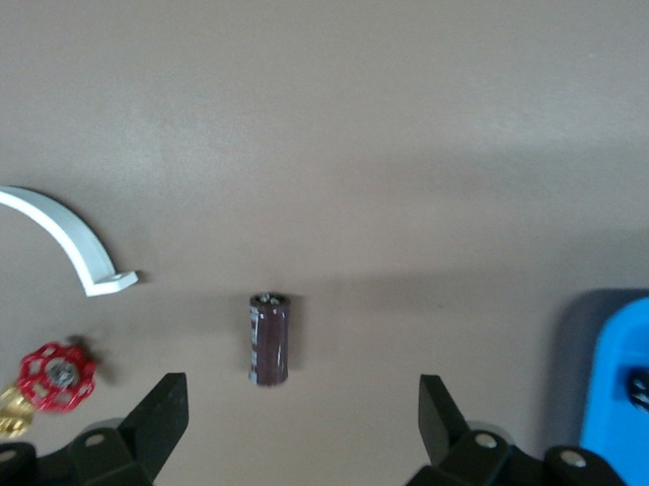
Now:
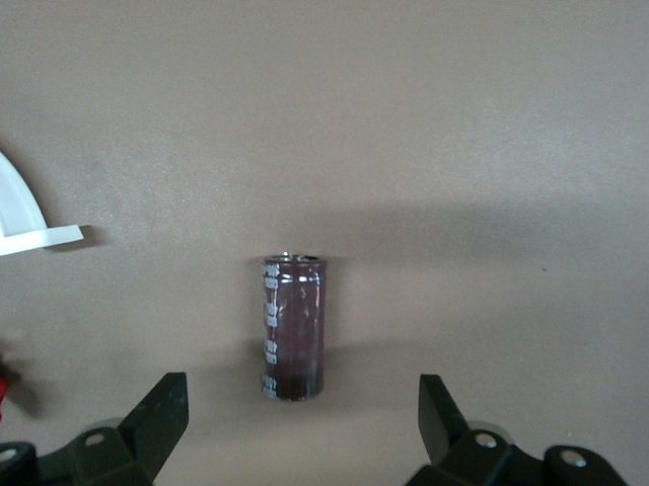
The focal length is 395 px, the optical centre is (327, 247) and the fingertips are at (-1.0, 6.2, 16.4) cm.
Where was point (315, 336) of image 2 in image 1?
[281, 348]
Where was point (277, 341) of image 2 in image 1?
[257, 352]
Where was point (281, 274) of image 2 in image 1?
[259, 314]
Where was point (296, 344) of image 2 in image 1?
[268, 354]
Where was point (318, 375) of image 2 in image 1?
[284, 370]
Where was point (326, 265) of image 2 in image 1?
[289, 305]
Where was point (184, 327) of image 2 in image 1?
[202, 334]
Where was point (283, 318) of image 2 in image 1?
[260, 339]
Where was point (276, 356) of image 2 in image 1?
[256, 360]
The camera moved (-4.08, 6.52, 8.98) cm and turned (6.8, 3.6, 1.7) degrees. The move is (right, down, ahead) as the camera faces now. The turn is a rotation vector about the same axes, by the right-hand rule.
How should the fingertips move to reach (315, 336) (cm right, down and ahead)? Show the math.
Match in image 1: (281, 348)
Lens distortion: small
With the camera's turn undone = (281, 348) rotated by (-6.8, -3.6, -1.7) degrees = (257, 403)
Shift in y = 403 - 336 = 67 px
Pixels from centre = 403 - 247 = 156 px
Depth = (focal length * move down - pixels from centre * move ahead) / shift = (395 * 6.52 - 156 * 8.98) / 67 = (2575.4 - 1400.88) / 67 = 1174.52 / 67 = 17.5 cm
Right of the camera = (x - centre x) * depth / focal length = (315 - 327) * 17.5 / 395 = -0.5 cm
Down from the camera = (y - centre y) * depth / focal length = (336 - 247) * 17.5 / 395 = 3.9 cm
Offset = (right, down, depth) - fingertips = (-0.5, 3.9, 17.5) - (-1.0, 6.2, 16.4) = (0.5, -2.3, 1.1) cm
Between the fingers? no
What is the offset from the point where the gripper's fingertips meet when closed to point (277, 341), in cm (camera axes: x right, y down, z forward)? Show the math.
Match in image 1: (257, 352)
Lens distortion: small
With the camera's turn undone = (257, 352) rotated by (-6.8, -3.6, -1.7) degrees = (232, 408)
Shift in y = 408 - 341 = 67 px
Pixels from centre = 408 - 247 = 161 px
Depth = (focal length * move down - pixels from centre * move ahead) / shift = (395 * 6.52 - 161 * 8.98) / 67 = (2575.4 - 1445.78) / 67 = 1129.62 / 67 = 16.9 cm
Right of the camera = (x - centre x) * depth / focal length = (277 - 327) * 16.9 / 395 = -2.1 cm
Down from the camera = (y - centre y) * depth / focal length = (341 - 247) * 16.9 / 395 = 4.0 cm
Offset = (right, down, depth) - fingertips = (-2.1, 4.0, 16.9) - (-1.0, 6.2, 16.4) = (-1.1, -2.2, 0.5) cm
Between the fingers? no
